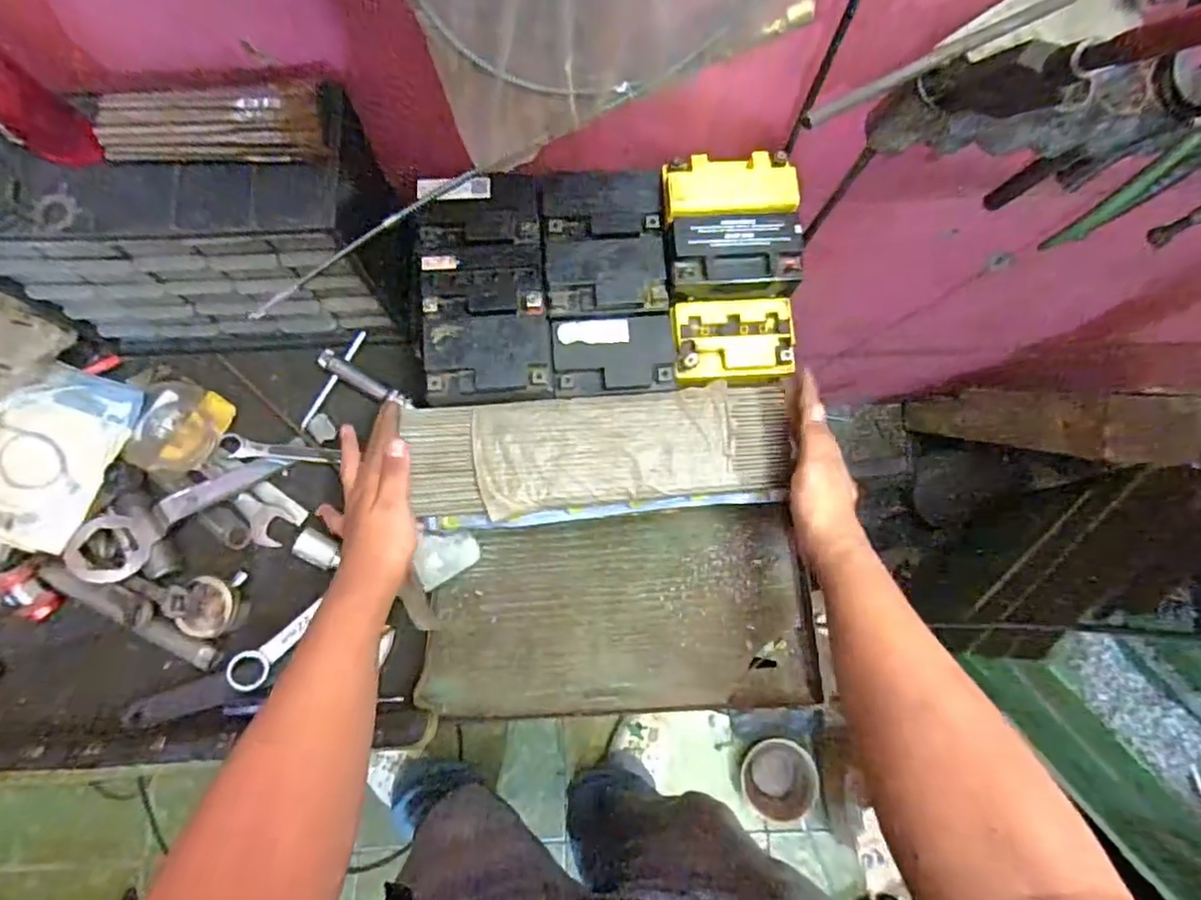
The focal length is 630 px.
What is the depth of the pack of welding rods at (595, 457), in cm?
56.5
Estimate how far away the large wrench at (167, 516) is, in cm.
58.8
